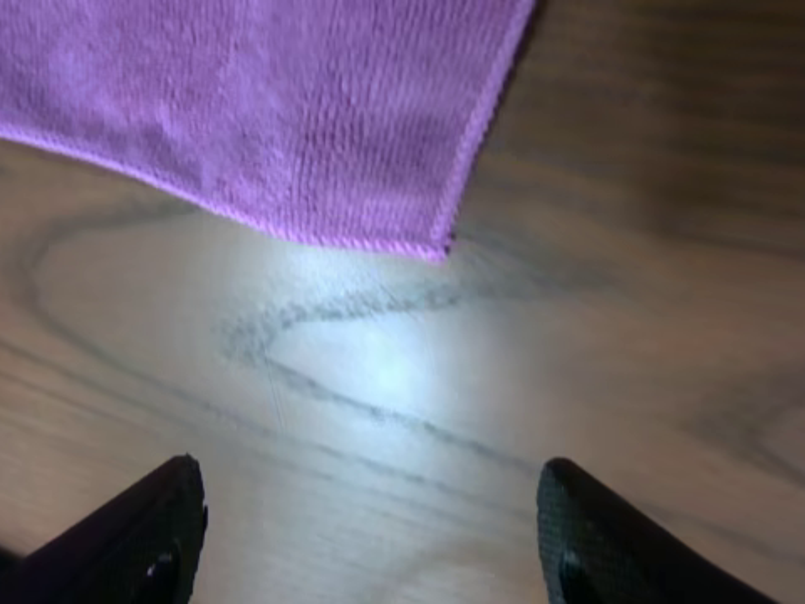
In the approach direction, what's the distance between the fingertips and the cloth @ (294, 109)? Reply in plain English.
The approach depth from the fingertips to the cloth @ (294, 109) is about 78 millimetres.
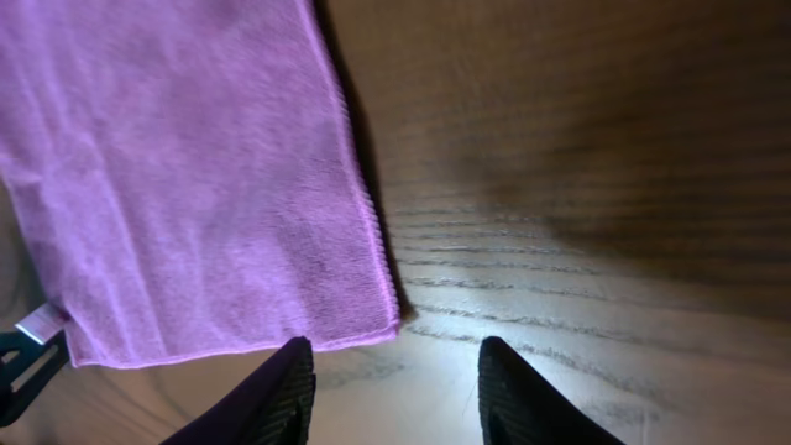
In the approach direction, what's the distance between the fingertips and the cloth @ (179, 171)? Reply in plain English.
The approach depth from the fingertips to the cloth @ (179, 171) is about 124 millimetres.
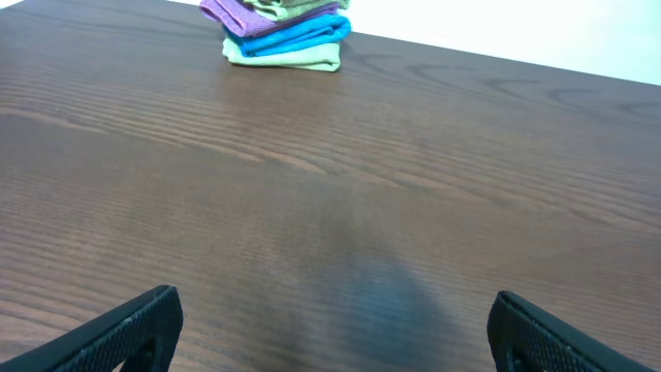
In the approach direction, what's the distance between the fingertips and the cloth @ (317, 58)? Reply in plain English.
The approach depth from the fingertips to the cloth @ (317, 58) is about 404 millimetres.
